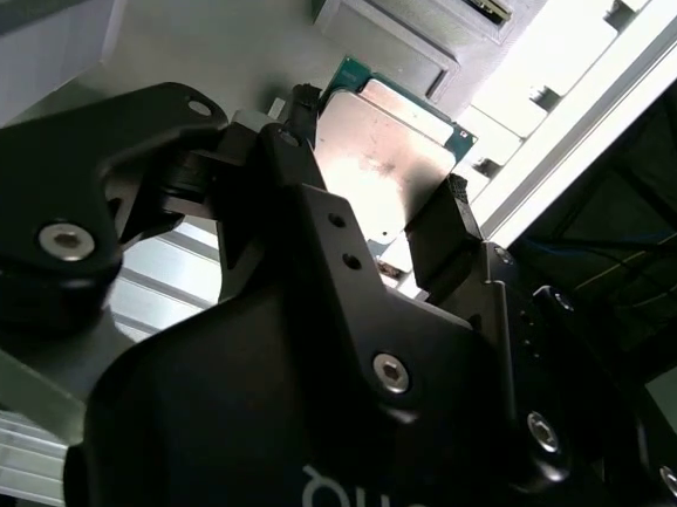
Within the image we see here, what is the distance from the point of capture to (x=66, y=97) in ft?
0.660

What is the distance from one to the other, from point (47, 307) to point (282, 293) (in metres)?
0.036

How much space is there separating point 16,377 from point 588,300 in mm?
1566

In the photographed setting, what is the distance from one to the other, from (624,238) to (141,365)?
1.428m

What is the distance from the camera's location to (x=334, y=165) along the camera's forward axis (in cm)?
14.8

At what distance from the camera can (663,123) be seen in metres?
1.040

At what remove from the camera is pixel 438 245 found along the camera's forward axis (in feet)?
0.476

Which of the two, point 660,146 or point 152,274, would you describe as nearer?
point 152,274

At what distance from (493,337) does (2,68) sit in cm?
13.9

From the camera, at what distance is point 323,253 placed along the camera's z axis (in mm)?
82

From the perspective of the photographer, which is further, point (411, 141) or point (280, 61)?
point (280, 61)

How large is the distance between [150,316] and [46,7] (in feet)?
0.632

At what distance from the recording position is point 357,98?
0.464 feet

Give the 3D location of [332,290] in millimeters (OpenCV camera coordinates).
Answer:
(-1, 6, 76)

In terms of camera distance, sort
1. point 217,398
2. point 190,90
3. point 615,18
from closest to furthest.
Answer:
1. point 217,398
2. point 190,90
3. point 615,18

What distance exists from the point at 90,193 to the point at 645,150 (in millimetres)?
1289

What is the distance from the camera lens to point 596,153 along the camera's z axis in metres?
0.225

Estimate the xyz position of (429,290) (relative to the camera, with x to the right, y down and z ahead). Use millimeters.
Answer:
(28, 12, 145)

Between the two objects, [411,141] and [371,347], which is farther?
[411,141]

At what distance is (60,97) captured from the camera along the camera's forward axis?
201 millimetres

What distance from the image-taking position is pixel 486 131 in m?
0.221

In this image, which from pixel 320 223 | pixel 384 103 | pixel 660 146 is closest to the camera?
pixel 320 223

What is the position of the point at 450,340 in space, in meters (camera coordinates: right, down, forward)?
(0.023, 0.018, 0.094)
